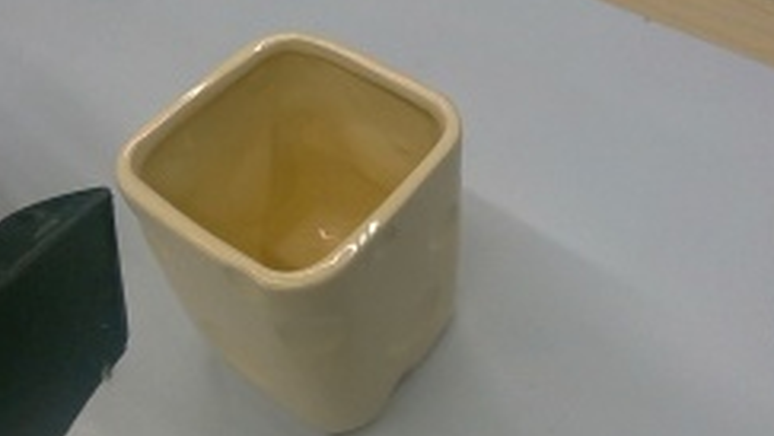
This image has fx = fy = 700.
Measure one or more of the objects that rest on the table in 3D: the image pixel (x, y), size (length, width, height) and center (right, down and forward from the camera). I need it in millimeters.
1. cream ceramic cup: [301, 202], [85, 84, 112], [-25, 13, 238] mm

